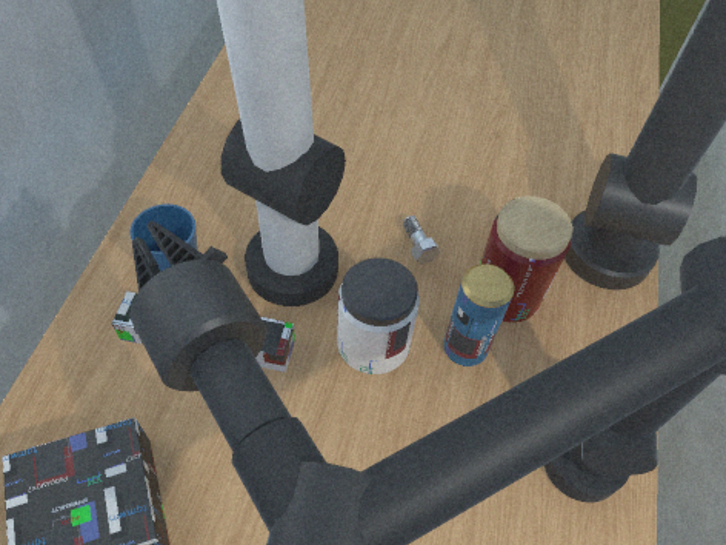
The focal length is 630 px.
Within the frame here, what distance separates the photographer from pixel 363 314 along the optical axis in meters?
0.63

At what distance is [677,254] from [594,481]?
0.76 meters

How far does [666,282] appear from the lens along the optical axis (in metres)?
1.25

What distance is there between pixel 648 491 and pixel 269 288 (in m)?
0.47

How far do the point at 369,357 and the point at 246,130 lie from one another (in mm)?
267

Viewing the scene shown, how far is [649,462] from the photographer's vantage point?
0.55 m

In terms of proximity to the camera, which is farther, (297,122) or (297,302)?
(297,302)

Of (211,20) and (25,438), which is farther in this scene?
(211,20)

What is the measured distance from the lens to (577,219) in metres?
0.82

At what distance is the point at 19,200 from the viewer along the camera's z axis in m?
0.88

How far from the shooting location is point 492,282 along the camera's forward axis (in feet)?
2.09

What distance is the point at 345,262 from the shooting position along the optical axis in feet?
2.66

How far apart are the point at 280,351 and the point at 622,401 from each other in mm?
400

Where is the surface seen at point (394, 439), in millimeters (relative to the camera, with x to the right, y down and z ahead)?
(34, 180, 674)

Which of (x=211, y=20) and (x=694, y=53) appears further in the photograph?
(x=211, y=20)

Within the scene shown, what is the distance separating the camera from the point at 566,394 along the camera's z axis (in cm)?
36.6

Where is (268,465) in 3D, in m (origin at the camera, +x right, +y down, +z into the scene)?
(-0.054, 0.110, 0.357)
